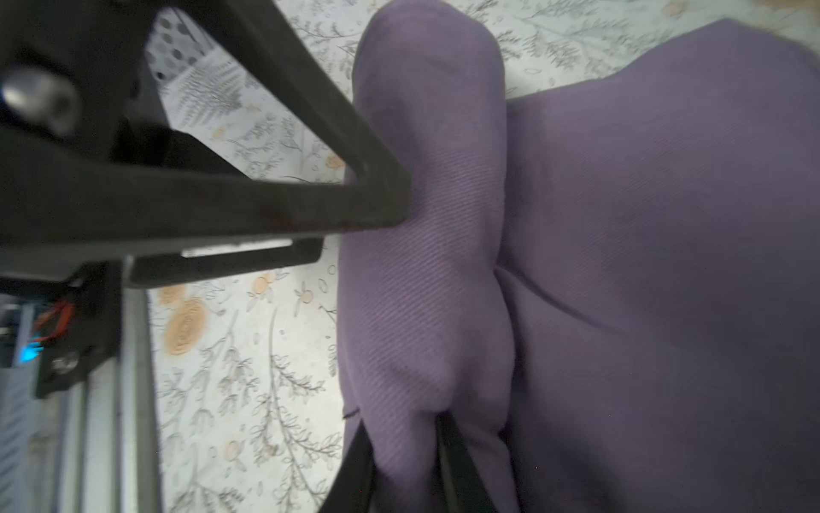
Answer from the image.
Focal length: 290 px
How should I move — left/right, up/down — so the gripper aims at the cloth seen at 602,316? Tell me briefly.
Adjust 0.09 meters right and 0.01 meters up.
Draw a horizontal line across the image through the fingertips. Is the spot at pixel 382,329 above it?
Yes.
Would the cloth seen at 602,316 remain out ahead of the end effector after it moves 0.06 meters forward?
No.
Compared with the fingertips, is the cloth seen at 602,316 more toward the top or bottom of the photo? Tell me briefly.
The cloth seen at 602,316 is nearer the top of the photo than the fingertips.
